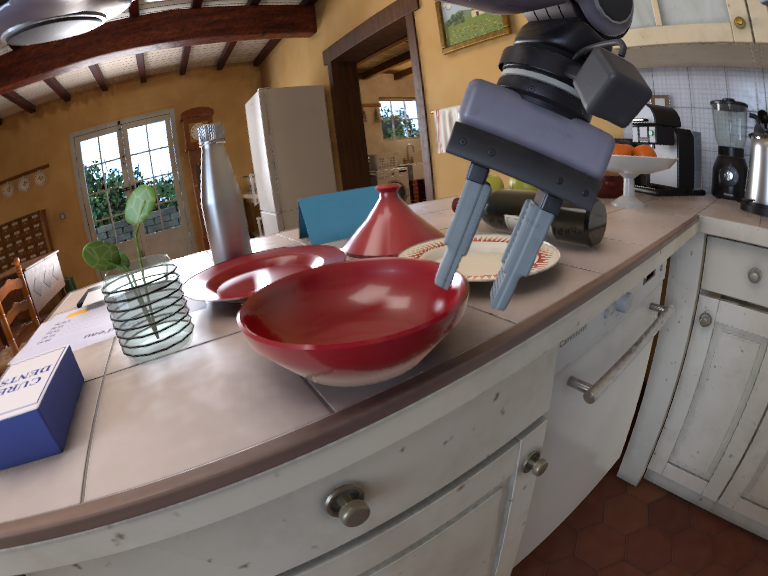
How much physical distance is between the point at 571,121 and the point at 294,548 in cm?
38.4

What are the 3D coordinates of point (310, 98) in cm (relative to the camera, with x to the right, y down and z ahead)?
(-69.3, -178.7, 317.0)

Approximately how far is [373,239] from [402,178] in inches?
221.70

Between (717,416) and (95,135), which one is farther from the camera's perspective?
(95,135)

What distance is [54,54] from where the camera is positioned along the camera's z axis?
1818mm

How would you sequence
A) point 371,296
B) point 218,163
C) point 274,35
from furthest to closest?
point 274,35, point 218,163, point 371,296

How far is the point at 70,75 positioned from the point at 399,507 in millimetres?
5263

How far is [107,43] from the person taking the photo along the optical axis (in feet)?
6.780

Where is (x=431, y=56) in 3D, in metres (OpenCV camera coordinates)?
(0.296, -1.442, 2.010)

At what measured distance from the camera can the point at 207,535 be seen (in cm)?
21.9

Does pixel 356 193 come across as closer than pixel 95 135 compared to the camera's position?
Yes

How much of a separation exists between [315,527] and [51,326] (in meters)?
0.514

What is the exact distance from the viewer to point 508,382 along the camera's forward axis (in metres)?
0.369

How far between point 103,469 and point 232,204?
0.470 metres

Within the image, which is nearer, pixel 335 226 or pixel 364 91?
pixel 335 226

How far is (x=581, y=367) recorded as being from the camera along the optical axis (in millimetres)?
558

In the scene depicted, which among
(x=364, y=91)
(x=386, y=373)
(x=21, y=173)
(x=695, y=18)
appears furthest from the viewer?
(x=364, y=91)

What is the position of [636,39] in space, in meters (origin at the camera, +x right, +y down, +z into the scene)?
(0.787, -0.774, 0.793)

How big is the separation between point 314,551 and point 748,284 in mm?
1000

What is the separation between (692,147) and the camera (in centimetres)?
86.5

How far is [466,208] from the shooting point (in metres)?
0.224

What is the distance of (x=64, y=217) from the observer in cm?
375.4

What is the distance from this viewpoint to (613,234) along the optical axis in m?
0.542
